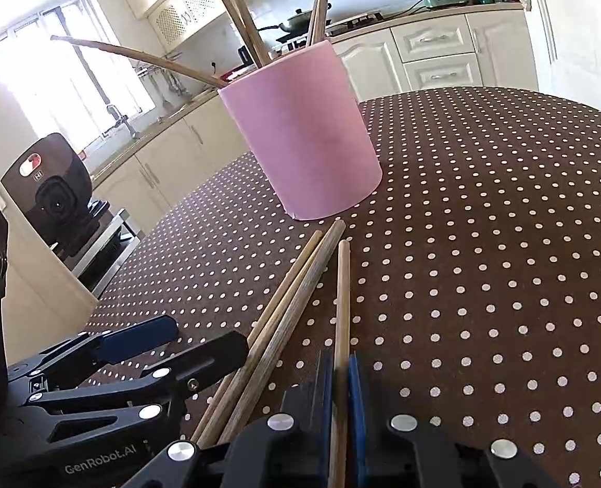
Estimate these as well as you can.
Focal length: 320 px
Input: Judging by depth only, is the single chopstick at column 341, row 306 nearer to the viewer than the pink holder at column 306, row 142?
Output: Yes
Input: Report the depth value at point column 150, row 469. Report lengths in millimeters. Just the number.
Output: 54
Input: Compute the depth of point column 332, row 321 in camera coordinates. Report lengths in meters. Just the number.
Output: 0.148
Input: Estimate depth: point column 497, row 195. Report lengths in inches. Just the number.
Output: 6.3
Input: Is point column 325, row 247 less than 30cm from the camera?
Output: Yes
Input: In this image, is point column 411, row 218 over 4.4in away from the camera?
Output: Yes
